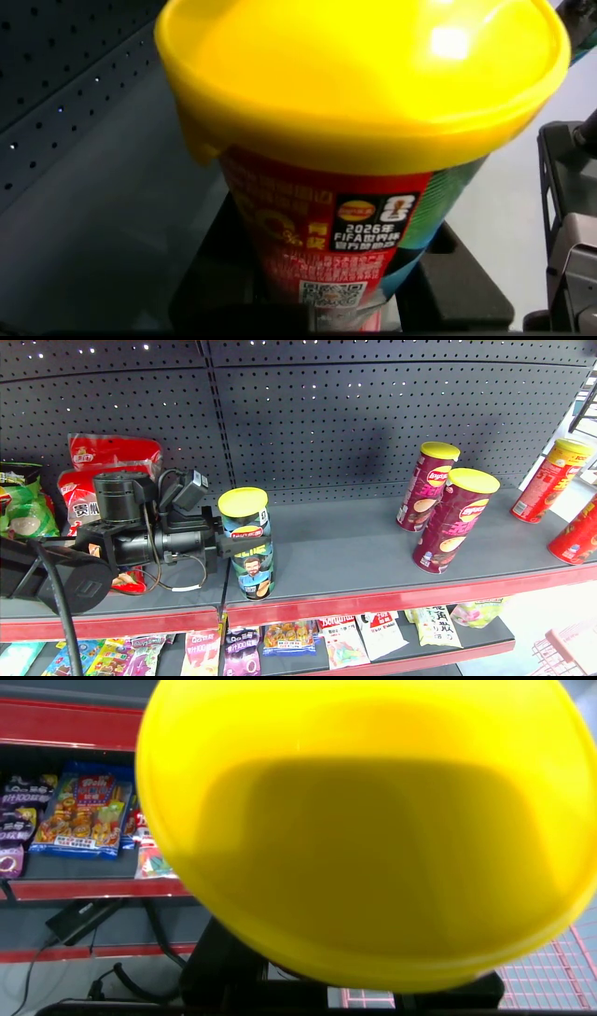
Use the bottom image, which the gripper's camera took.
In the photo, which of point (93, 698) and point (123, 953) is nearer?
point (93, 698)

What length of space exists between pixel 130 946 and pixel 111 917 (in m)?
0.11

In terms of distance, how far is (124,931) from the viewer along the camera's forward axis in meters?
0.93

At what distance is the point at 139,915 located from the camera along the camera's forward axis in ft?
3.15

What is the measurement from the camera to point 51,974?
3.055 ft

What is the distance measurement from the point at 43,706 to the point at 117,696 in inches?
2.45

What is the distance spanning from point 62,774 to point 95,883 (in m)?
0.27

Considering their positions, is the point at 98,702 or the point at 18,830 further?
the point at 18,830

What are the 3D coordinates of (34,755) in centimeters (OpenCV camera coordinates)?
(-58.5, -21.2, 68.1)

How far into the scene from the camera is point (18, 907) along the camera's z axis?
91.0cm

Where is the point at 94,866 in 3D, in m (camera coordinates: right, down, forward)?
(-0.411, 0.035, 0.622)

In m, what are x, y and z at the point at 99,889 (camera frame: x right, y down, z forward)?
(-0.404, 0.083, 0.625)

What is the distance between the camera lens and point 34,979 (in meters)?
0.93

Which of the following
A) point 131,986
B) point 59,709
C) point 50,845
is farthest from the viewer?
point 131,986

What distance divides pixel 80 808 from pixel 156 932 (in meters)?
0.46

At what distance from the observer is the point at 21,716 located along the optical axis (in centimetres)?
27.4

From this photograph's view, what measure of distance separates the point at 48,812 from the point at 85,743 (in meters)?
0.46

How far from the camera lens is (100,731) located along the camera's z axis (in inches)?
11.38

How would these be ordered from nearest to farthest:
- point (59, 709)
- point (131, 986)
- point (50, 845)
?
point (59, 709) < point (50, 845) < point (131, 986)

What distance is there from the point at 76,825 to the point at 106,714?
0.45 m

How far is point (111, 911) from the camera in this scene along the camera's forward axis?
94.9 cm

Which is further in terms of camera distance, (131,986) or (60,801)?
(131,986)

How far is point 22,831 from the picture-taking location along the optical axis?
622 mm
